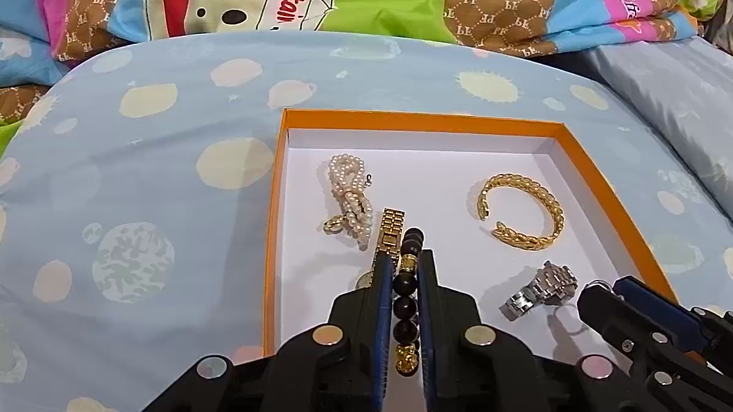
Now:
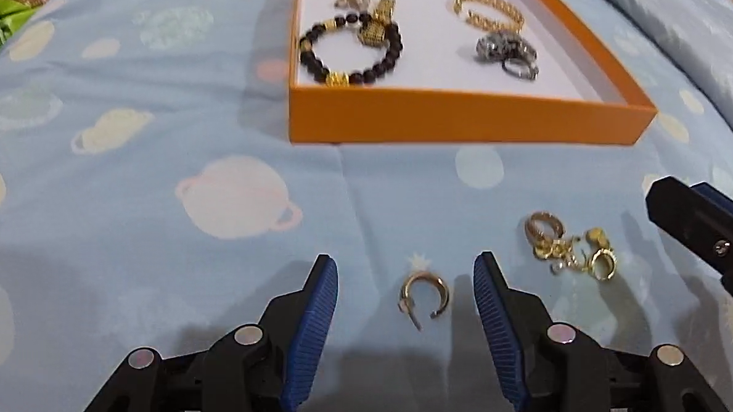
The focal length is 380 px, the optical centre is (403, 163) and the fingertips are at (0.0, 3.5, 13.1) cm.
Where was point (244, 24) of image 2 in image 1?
[210, 265]
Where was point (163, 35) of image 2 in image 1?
[117, 274]
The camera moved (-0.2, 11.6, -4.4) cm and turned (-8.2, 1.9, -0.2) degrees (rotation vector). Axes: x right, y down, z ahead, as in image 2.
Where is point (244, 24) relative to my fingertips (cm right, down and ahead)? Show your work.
In image 1: (210, 265)
Lens distortion: too large to triangulate
Estimated depth: about 21.3 cm
Right of the camera: about -10.0 cm
Down from the camera: about -8.8 cm
From the fingertips = (right, down, depth) - fingertips = (-10.0, -8.8, 21.3) - (0.0, 3.5, 13.1) = (-10.0, -12.3, 8.2) cm
Between the fingers? no
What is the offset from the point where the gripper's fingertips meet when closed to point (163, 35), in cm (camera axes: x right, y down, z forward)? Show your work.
In image 1: (117, 274)
Lens distortion: too large to triangulate
Estimated depth: about 19.4 cm
Right of the camera: about -15.1 cm
Down from the camera: about -8.1 cm
From the fingertips = (right, down, depth) - fingertips = (-15.1, -8.1, 19.4) - (0.0, 3.5, 13.1) = (-15.1, -11.6, 6.3) cm
Between the fingers? no
